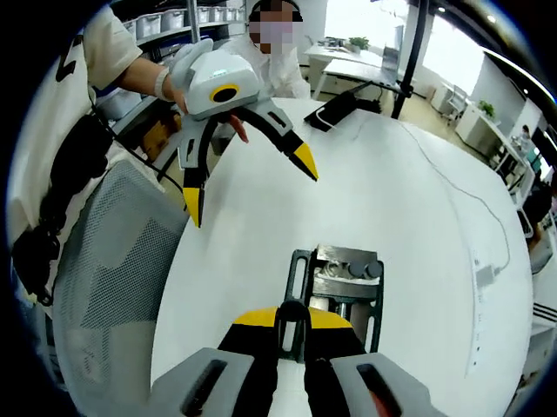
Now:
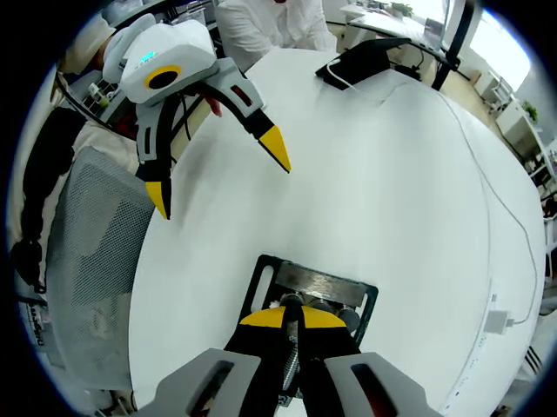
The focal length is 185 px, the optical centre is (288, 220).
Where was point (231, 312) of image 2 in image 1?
[274, 303]
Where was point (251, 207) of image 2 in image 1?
[278, 219]
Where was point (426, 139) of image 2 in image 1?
[392, 159]
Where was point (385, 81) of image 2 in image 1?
[355, 119]
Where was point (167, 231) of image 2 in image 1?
[202, 246]
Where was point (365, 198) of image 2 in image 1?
[358, 205]
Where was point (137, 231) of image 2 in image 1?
[163, 251]
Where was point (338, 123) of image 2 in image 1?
[328, 157]
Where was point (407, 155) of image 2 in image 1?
[381, 173]
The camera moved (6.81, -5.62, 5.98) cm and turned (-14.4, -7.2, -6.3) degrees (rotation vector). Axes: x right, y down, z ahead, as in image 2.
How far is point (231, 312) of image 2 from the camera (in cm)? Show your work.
Same point in image 1: (274, 303)
Lens distortion: too large to triangulate
Estimated depth ≈ 18.4 cm
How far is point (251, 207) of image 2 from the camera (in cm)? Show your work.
Same point in image 1: (278, 219)
Lens distortion: small
Corrected for the turn = (278, 219) rotated by (14.4, 7.2, 6.3) degrees = (304, 172)
Disparity in x = 304 − 251 = 53 px
Pixels from centre = 304 − 288 = 16 px
Depth = (focal length × move right − pixels from centre × move ahead) / disparity = (185 × 6.81 − 16 × 5.98) / 53 = (1259.85 − 95.68) / 53 = 1164.17 / 53 = 22.0 cm
